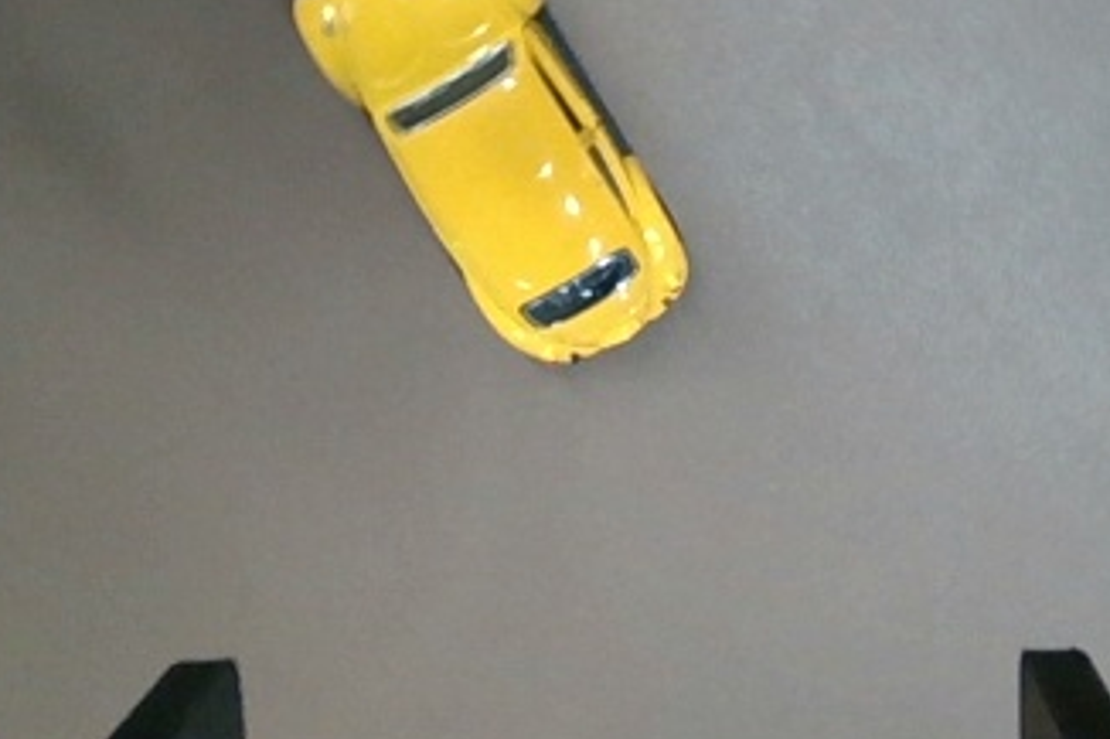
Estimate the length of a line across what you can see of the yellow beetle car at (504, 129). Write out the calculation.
Actual size ≈ 4.4 cm
Edge pixels: (411, 190), (585, 77)
Apparent size = √((585 − 411)² + (190 − 77)²) = 207 px
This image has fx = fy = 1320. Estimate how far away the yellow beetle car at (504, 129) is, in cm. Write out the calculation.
Depth = focal length × actual size ÷ apparent size = 1320 × 4.4 ÷ 207 = 28.1 cm
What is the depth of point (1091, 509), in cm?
32.3
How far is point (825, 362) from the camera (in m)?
0.31
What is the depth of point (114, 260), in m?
0.29
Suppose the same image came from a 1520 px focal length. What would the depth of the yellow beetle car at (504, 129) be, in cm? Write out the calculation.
Depth = focal length × actual size ÷ apparent size = 1520 × 4.4 ÷ 207 = 32.3 cm
